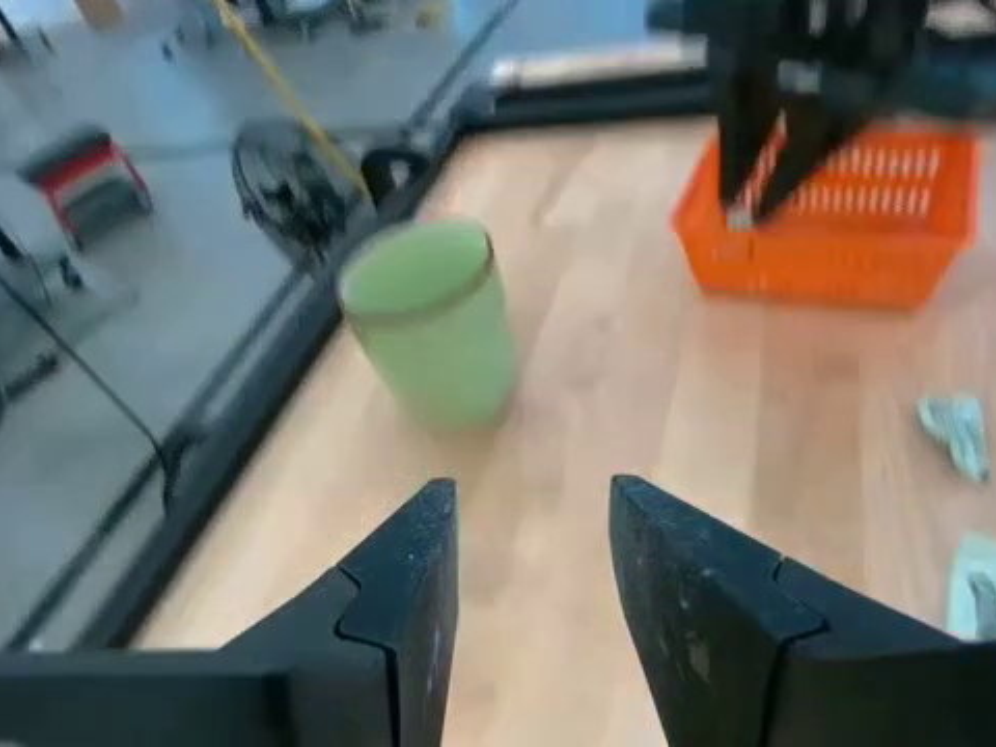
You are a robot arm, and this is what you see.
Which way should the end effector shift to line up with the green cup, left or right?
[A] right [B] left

[B]

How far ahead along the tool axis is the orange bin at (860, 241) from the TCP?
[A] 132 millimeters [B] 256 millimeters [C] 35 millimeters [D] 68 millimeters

[B]

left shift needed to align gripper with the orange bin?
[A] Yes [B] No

[B]

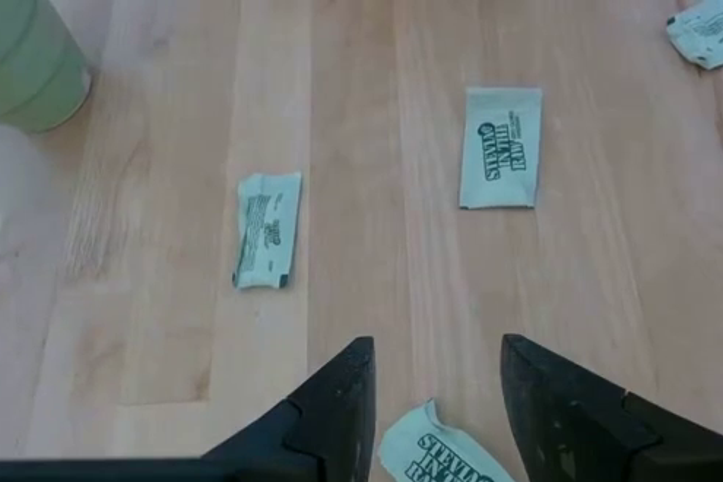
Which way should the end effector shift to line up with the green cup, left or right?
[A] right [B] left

[B]

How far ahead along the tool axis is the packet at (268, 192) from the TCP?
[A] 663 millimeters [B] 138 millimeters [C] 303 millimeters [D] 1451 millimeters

[B]

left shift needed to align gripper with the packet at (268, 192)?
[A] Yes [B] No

[A]

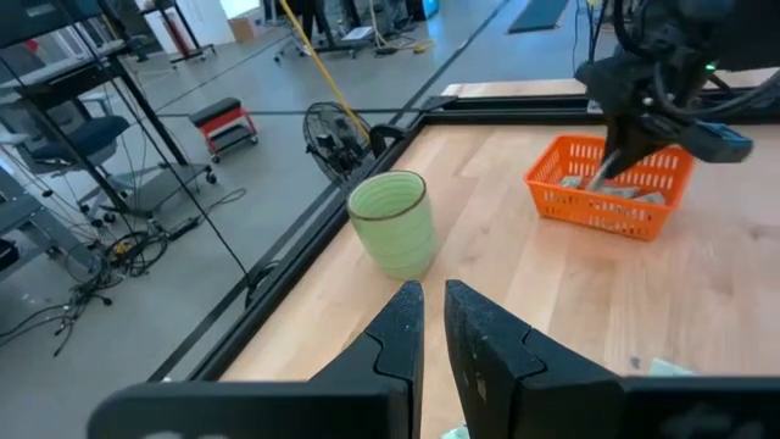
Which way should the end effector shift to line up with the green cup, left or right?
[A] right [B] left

[B]

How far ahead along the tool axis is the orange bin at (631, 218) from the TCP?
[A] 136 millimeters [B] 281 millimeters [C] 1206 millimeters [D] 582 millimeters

[B]

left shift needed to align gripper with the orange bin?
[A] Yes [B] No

[B]

